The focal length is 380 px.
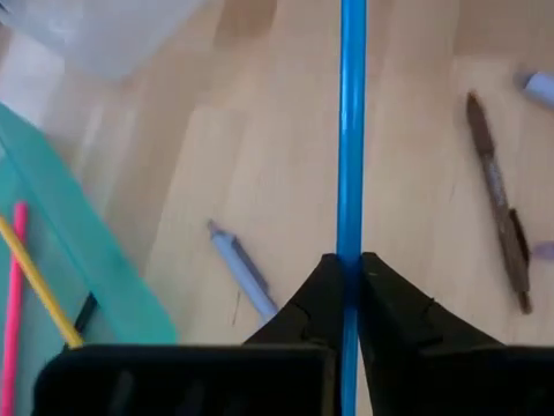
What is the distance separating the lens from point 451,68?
0.25 m

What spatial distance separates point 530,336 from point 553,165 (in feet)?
0.34

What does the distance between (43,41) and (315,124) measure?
19.8 cm

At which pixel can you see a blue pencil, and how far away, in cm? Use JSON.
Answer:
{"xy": [352, 116], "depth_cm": 9.6}

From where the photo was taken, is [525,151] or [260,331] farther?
[525,151]

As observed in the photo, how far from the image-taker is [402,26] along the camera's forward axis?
26.9 centimetres

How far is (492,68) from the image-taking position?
0.795 ft

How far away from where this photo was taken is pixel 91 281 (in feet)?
0.70

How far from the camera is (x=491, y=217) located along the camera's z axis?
8.58 inches

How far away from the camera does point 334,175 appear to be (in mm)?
253

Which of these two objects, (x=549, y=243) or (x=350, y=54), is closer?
(x=350, y=54)

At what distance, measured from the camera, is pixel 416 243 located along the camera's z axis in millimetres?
226

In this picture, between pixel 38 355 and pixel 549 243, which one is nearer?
pixel 549 243

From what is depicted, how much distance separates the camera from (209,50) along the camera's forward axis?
310mm

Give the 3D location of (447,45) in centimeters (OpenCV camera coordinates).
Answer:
(12.1, -11.5, 25.5)

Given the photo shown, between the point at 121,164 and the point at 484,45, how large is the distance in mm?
281

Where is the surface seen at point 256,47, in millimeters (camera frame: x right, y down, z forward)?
(-15, -126, 298)

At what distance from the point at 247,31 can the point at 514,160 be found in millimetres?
221
